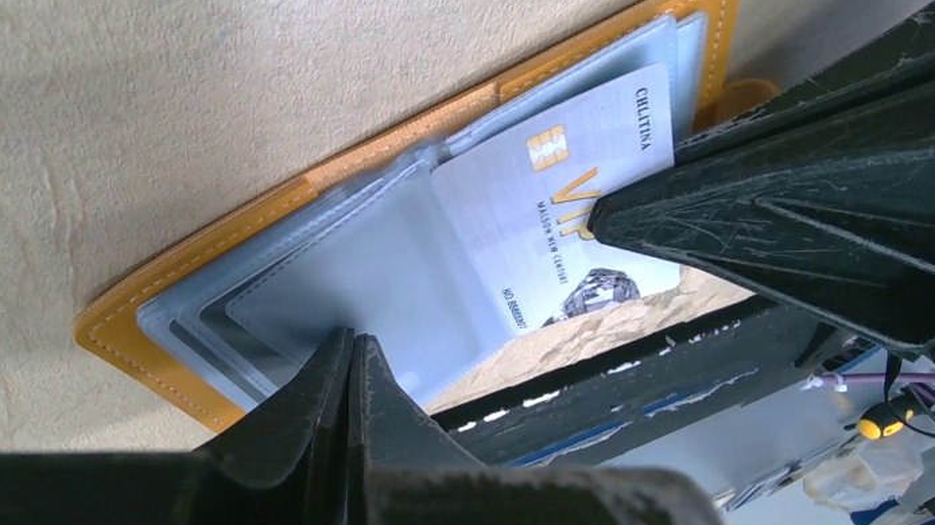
1. What's the approach-axis offset to the white credit card at column 519, row 189 from the fingertips?
1: 2.2 cm 2: 3.5 cm
1: 2.2 cm
2. how far r the fingers from the leather cover at column 107, row 333
1: 11.3 cm 2: 5.7 cm 3: 22.4 cm
2: 5.7 cm
3. Does the white credit card at column 519, row 189 lie left or right of the jaws?
1: right 2: left
1: right
